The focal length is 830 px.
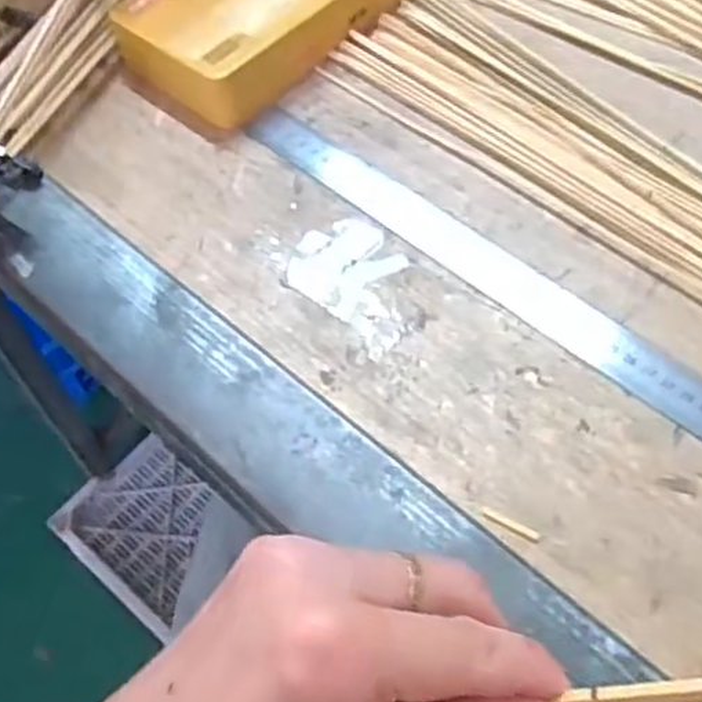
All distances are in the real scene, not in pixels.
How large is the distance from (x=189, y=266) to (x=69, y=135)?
0.138 m

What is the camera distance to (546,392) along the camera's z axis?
387mm

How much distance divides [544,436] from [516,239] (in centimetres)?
11.4

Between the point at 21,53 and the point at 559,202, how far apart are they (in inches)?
12.66

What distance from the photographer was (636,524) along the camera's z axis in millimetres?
351

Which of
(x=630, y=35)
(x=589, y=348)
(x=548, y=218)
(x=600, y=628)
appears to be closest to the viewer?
(x=600, y=628)

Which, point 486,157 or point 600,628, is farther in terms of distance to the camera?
point 486,157

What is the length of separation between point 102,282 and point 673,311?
11.37 inches

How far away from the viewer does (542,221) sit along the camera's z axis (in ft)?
1.444

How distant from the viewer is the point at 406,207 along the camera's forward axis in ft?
1.479

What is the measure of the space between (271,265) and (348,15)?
18.7 centimetres

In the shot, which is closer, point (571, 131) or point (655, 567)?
point (655, 567)

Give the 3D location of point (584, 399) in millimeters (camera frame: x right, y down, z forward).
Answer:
(107, 22, 384)

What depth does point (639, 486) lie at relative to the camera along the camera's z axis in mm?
360

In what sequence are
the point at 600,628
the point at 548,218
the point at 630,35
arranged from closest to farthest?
the point at 600,628 < the point at 548,218 < the point at 630,35

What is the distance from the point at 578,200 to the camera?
1.450 ft

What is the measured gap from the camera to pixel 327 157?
47.4cm

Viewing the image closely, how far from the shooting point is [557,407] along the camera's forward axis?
0.382 m

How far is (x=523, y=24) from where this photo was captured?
516 mm

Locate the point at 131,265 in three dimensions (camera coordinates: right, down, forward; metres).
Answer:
(-0.116, -0.045, 0.440)

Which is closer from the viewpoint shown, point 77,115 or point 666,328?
point 666,328

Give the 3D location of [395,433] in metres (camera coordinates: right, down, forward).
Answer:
(0.020, 0.038, 0.382)

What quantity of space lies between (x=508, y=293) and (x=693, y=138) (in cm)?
15.3
